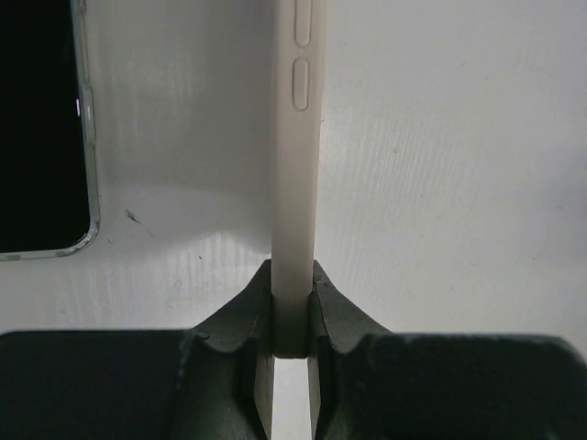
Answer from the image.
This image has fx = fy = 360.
I'm trying to figure out if the point at <131, 200> or the point at <439, 285> is closer to the camera. Which? Tell me briefly.

Pretty sure it's the point at <131, 200>.

Figure out whether the cream case located at <295, 137> or the point at <256, 384> is nearer the camera. Tell me briefly.

the point at <256, 384>

Is the point at <64, 200> more distant from the camera than 6.1 centimetres? (Y/N)

Y

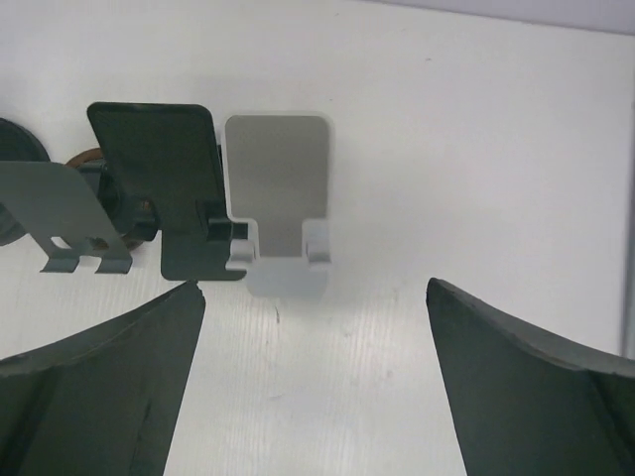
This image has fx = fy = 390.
I'm trying to figure out if the point at <32, 273> or the silver stand located at <277, 178> is closer to the camera. Which? Tell me briefly.

Pretty sure it's the silver stand located at <277, 178>.

Figure out whether the black stand located at <154, 148> or the point at <356, 242> is nearer the camera. Tell me briefly.

the black stand located at <154, 148>

Is the point at <23, 348> more distant from the camera than 10 centimetres? (Y/N)

Y

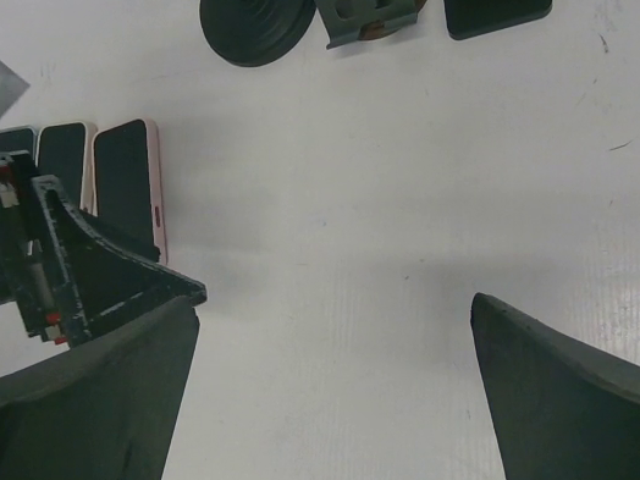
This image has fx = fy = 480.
I'm trying to figure out if the point at <89, 401> or the point at <153, 235> is closer to the camera. Which? Tell me briefly.

Pretty sure it's the point at <89, 401>.

Figure out whether the phone located at <127, 183> or the point at <453, 378> is nearer the camera. Tell me briefly.

the point at <453, 378>

Is the point at <445, 99> more distant from the camera than 25 centimetres? (Y/N)

Y

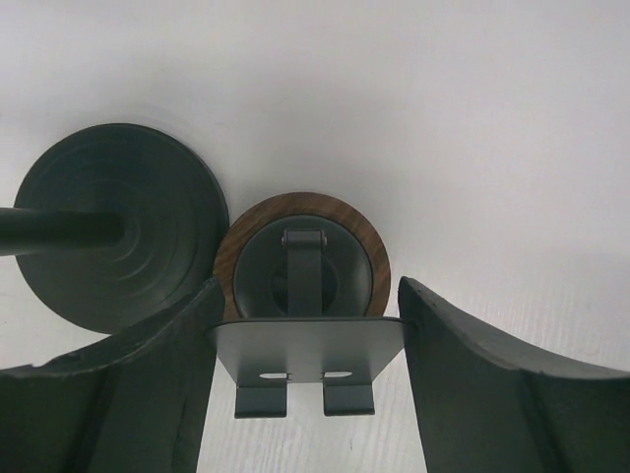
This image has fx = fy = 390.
I'm trying to figure out if the black pole stand located at <118, 227> or the point at <154, 409> is closer to the camera. Which? Tell me briefly.

Pretty sure it's the point at <154, 409>.

Figure out whether the point at <100, 152> or the wood-rimmed stand located at <302, 266> is nearer the camera. Tell me briefly.

the wood-rimmed stand located at <302, 266>

Is the point at <409, 94> more distant from the camera than 10 centimetres? (Y/N)

Y

